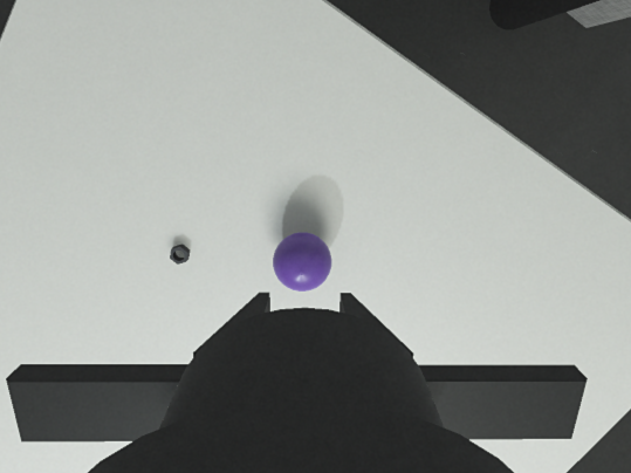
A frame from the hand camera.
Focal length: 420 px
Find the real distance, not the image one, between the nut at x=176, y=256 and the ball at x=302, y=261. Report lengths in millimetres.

That's roughly 106 millimetres.

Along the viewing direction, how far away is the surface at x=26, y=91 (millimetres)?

Roughly 291 millimetres.

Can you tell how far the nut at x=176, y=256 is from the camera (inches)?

Around 12.9 inches.

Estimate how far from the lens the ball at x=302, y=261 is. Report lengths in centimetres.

It's about 28.7 centimetres away.

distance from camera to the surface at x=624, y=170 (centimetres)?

Somewhere near 92.8 centimetres.

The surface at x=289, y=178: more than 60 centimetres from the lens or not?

No.

